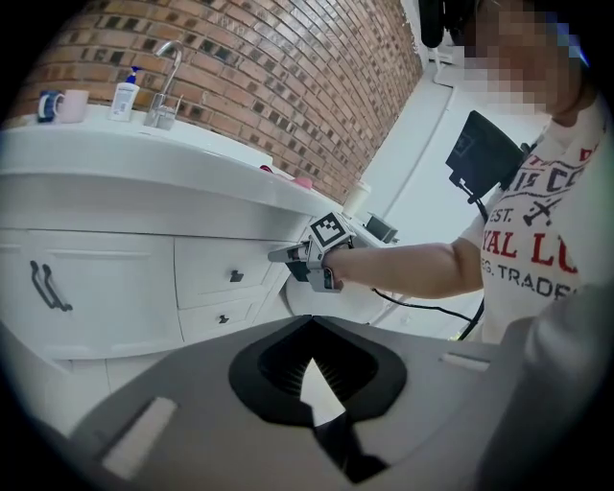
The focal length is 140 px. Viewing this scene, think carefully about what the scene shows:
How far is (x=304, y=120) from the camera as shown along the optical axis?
2.229 feet

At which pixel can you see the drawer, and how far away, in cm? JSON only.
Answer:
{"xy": [216, 273], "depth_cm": 31.2}

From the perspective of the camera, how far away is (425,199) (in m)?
1.01

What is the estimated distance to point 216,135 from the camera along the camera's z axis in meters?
0.47

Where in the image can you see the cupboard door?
(91, 292)

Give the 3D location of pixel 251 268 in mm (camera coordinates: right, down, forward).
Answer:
(-160, 72, 385)

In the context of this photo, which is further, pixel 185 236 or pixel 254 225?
pixel 254 225

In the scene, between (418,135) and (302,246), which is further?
(418,135)

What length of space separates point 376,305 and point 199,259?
76.0 cm

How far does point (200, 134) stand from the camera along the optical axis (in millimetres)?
392

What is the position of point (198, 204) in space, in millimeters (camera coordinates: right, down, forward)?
(-183, -64, 201)

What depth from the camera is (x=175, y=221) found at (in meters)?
0.19

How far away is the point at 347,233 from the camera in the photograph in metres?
0.24

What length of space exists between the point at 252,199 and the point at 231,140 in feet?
1.85

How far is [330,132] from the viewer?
83.5cm

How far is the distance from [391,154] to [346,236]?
1.47 metres

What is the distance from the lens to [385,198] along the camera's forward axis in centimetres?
122.6

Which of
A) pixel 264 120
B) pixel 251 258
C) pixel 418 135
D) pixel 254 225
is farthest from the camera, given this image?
pixel 418 135

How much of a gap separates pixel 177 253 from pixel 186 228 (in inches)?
2.34
